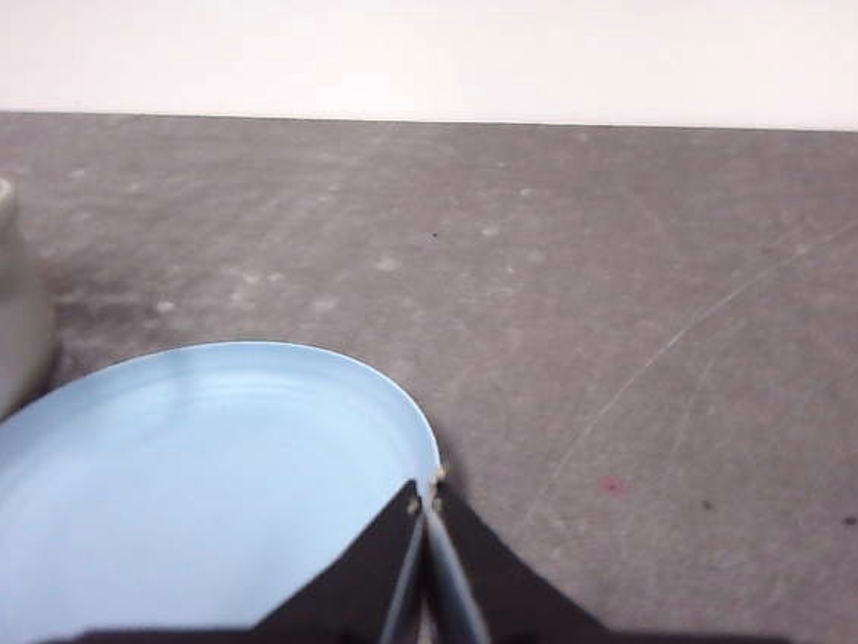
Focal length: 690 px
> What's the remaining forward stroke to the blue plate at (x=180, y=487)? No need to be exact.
6 inches.
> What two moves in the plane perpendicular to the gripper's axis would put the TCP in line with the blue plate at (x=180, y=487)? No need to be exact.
Left 4 inches / down 3 inches.
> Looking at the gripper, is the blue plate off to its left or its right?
Left.
